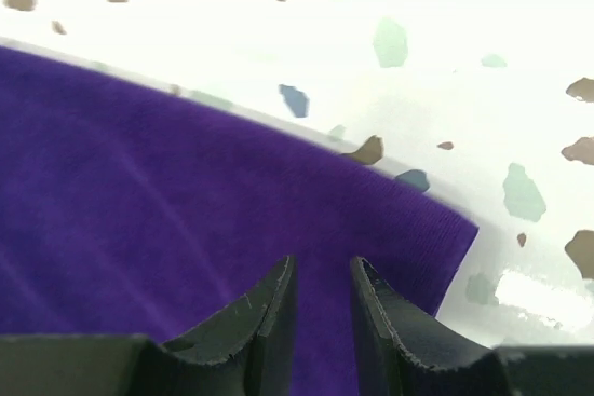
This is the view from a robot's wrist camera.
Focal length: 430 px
The gap from the gripper tips to the purple towel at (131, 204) is around one hundred three millimetres.
